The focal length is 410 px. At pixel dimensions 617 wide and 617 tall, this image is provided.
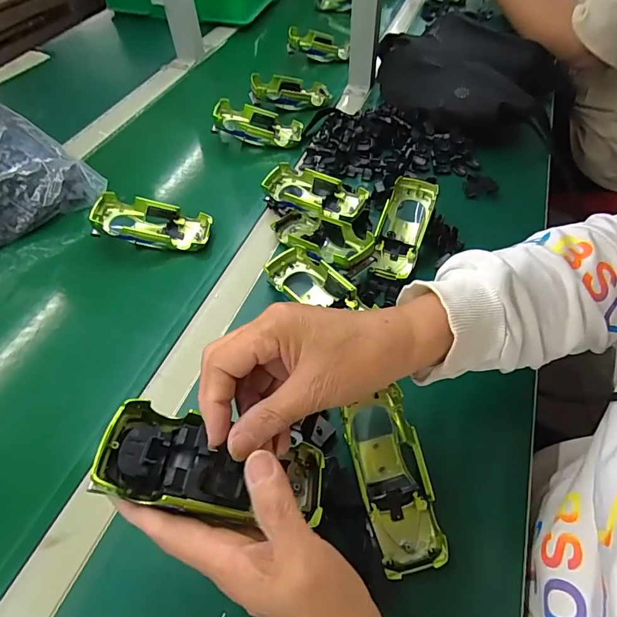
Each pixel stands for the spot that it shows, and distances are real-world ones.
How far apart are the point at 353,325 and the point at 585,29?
844 millimetres

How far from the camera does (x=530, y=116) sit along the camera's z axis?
58.1 cm

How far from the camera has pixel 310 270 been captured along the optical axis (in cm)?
45.2

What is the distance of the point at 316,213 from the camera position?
0.492m

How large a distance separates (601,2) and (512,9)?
221mm

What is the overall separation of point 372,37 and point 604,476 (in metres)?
0.701

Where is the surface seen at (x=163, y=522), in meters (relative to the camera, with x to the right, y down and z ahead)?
(-0.078, 0.115, 0.226)

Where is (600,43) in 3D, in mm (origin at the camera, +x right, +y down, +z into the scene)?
(524, -476, 717)

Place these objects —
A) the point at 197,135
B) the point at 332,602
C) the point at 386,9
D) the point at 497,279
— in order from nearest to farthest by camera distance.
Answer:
the point at 332,602, the point at 497,279, the point at 197,135, the point at 386,9

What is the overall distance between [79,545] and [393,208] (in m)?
0.448

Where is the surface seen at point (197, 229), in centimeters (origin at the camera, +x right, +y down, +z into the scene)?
(-13.9, -9.9, 51.5)

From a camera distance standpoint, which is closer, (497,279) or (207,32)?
(497,279)

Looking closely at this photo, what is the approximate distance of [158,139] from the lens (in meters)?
0.947

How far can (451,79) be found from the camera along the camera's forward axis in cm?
61.3

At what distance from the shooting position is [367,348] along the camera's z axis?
234mm

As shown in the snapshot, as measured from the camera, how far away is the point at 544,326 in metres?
0.275

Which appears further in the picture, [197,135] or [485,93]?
[197,135]

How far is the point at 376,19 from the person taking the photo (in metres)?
0.657

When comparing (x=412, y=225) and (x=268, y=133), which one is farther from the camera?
(x=268, y=133)

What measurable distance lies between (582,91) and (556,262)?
79.3 centimetres

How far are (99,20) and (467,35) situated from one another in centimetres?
83.3

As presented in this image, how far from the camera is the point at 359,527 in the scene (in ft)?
1.048

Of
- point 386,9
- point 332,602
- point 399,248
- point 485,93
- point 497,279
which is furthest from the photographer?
point 386,9
